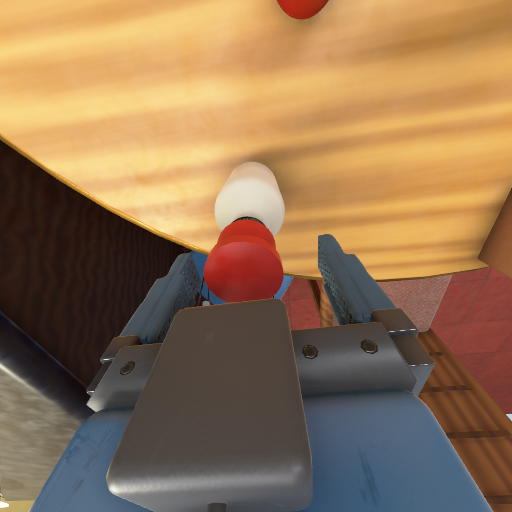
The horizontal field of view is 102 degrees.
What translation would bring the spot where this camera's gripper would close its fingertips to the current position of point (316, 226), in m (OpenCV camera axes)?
(0.094, -0.048, 0.157)

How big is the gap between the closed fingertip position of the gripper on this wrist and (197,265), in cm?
89.5

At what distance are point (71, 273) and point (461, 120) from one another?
2.657ft

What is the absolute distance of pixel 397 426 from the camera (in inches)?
1.78

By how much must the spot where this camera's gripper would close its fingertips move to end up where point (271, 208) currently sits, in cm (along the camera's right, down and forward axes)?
(1.3, -4.3, 1.5)

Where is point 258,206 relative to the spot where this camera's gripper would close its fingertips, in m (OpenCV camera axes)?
(0.002, -0.043, 0.007)

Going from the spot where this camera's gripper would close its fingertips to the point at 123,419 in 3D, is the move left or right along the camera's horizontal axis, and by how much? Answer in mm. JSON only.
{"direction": "left", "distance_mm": 36}

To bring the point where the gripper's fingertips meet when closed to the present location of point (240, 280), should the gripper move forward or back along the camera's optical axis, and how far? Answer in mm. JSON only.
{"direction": "back", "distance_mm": 50}

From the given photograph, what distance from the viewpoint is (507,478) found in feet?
1.68

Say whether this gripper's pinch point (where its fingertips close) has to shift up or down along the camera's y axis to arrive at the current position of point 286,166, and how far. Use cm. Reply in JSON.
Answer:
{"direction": "up", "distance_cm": 12.1}

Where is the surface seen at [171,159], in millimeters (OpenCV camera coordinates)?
(-111, -126, 267)

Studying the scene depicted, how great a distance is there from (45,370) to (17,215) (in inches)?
12.93

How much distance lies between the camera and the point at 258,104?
23.6cm

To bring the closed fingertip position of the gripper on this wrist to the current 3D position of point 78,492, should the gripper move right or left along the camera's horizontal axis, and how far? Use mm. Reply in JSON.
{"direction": "left", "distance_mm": 38}

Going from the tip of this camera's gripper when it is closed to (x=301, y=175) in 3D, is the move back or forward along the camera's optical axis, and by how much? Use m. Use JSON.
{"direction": "forward", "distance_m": 0.118}

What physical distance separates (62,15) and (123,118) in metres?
0.09

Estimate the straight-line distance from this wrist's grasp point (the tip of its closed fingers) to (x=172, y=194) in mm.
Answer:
200

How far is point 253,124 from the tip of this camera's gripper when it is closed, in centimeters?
18.4

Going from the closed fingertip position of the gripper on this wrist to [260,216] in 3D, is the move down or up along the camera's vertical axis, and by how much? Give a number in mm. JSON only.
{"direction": "up", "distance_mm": 34}

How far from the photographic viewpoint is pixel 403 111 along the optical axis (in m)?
0.24
